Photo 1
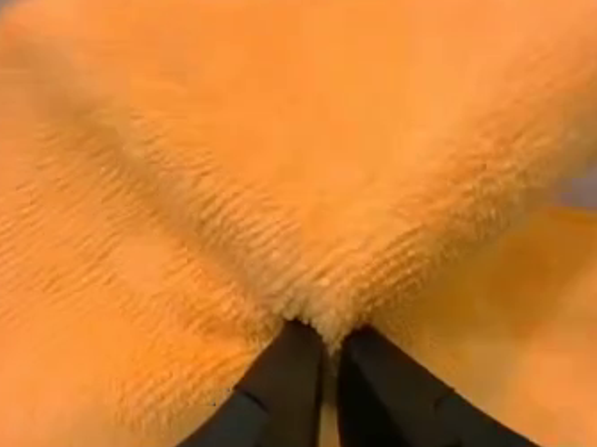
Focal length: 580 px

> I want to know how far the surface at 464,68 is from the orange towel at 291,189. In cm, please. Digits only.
4.5
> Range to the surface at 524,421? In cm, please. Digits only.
14.1
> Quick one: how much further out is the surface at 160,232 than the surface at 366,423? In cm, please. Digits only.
4.9
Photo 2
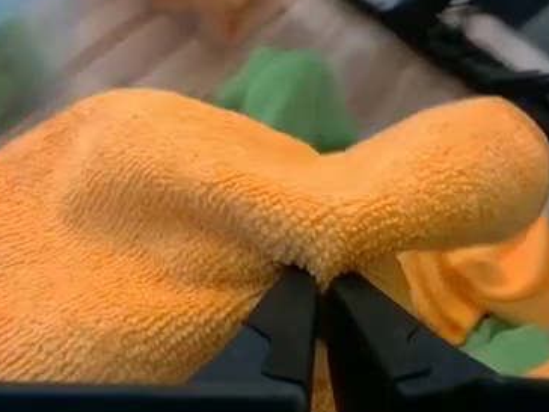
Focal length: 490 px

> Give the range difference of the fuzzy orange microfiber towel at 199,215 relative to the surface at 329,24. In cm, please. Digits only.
-49.6
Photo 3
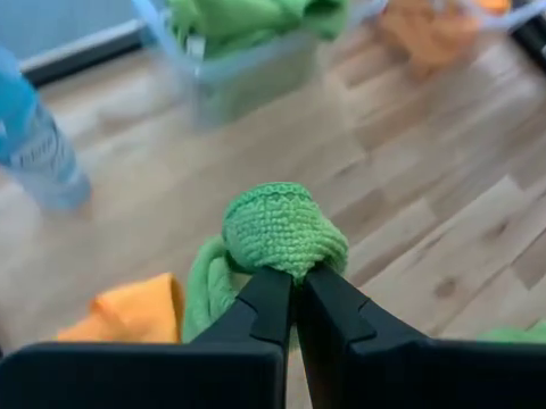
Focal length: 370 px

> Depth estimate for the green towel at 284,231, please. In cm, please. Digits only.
9.8
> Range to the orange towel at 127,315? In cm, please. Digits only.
34.1
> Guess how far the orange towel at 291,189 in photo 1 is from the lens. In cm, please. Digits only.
11.5
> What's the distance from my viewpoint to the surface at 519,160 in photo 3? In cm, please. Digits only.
56.0
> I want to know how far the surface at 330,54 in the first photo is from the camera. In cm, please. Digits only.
13.2
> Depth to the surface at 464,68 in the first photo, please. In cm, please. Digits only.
12.4
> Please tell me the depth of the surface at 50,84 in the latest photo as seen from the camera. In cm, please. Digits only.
43.5
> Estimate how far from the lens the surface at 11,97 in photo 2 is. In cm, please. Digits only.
39.1
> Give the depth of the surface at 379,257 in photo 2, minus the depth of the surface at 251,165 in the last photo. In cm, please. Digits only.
-36.0
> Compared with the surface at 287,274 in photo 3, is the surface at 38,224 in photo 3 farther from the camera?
yes
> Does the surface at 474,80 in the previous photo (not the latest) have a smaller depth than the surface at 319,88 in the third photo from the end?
no
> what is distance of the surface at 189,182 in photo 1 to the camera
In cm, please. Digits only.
11.8
